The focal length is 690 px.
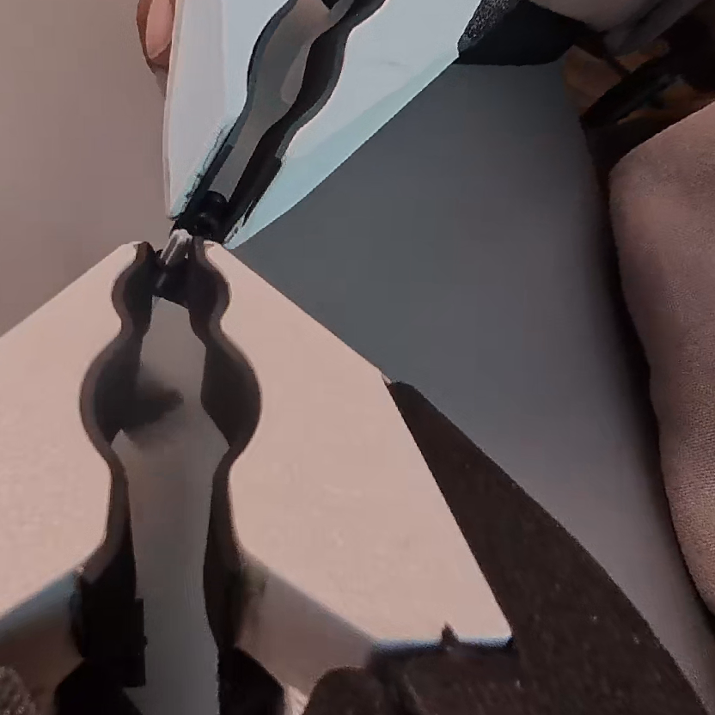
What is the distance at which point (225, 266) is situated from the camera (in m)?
0.120

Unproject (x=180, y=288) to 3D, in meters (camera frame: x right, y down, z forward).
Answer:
(-0.039, -0.015, 0.141)

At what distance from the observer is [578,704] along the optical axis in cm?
6.9

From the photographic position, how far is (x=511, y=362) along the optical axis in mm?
261

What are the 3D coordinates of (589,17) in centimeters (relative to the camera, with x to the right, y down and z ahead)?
(9.6, -15.5, 34.3)

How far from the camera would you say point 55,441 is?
0.261 ft

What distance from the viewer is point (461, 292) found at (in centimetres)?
25.9

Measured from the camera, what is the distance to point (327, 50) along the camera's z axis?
14.5 cm

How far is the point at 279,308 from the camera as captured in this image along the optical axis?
4.42 inches

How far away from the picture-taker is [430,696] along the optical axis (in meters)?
0.065

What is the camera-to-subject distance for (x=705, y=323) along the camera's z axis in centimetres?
28.3

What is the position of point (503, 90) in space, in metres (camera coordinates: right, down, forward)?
(0.060, -0.125, 0.343)
